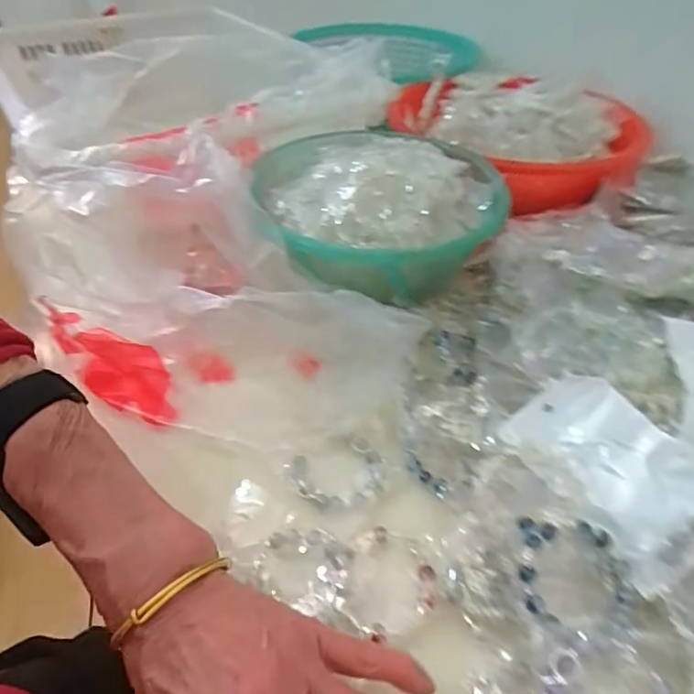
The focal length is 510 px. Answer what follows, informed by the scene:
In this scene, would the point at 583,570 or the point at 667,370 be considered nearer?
the point at 583,570

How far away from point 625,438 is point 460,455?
0.102 metres

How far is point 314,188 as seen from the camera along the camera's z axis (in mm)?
434

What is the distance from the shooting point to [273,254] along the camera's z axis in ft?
1.259

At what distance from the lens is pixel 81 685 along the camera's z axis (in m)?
0.427

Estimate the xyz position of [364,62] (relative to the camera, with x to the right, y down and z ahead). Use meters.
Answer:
(0.019, -0.297, 0.531)

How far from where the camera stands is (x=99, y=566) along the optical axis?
24.2cm

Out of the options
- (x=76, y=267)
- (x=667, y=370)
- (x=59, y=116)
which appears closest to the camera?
(x=667, y=370)

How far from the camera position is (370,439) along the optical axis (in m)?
0.362

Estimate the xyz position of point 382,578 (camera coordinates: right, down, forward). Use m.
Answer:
(0.021, 0.135, 0.296)

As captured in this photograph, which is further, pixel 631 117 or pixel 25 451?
pixel 631 117

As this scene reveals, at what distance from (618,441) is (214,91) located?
1.886 ft

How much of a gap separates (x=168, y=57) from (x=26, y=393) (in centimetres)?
41.2

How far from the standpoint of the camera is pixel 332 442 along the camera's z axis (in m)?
0.362

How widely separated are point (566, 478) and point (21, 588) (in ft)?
4.722

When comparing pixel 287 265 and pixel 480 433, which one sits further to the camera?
pixel 287 265

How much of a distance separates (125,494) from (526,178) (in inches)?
18.25

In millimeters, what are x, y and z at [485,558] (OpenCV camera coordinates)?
(80, 122, 293)

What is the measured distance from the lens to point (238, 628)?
0.230 meters

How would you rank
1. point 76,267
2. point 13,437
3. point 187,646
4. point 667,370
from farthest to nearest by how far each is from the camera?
point 76,267, point 667,370, point 13,437, point 187,646

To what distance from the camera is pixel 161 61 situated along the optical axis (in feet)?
1.752

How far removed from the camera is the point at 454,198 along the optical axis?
440 mm

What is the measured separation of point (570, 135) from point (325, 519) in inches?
19.78
